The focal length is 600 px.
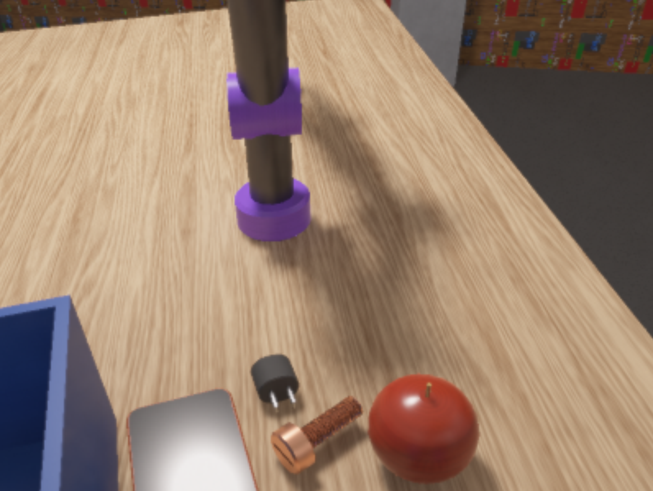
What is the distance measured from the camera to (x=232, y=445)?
388 mm

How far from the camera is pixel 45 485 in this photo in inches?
9.46

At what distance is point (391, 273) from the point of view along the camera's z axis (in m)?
0.546

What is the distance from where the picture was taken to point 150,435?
39.3 centimetres

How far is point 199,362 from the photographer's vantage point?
1.505 feet

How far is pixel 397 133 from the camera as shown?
0.762 metres

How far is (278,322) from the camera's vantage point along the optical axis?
495 mm
